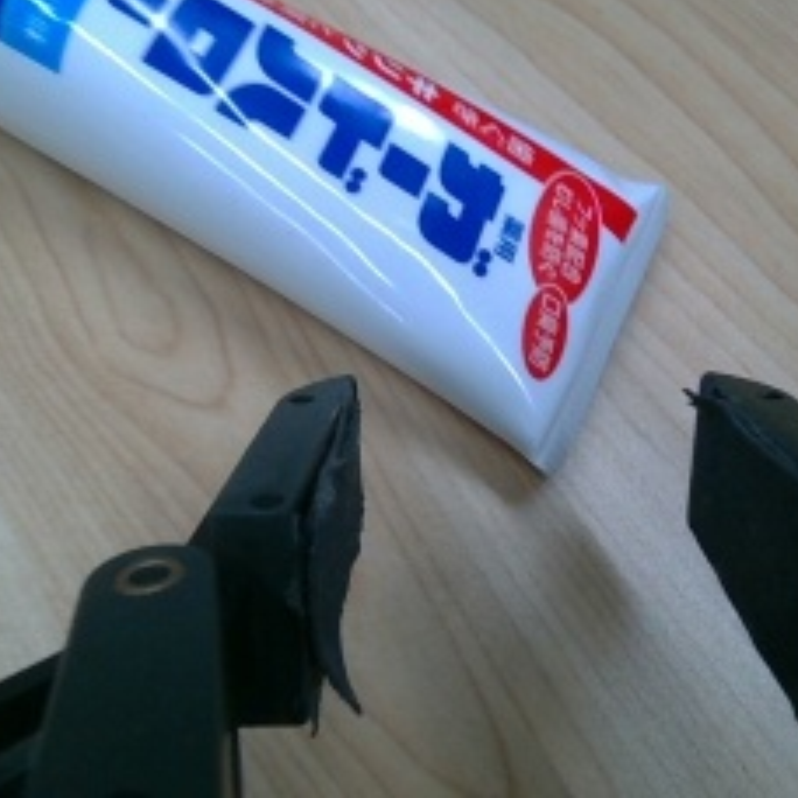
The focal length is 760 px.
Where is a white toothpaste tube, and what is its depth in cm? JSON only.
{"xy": [411, 211], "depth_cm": 12.2}
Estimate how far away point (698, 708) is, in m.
0.118
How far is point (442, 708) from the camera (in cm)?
11.4
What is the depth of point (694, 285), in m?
0.150
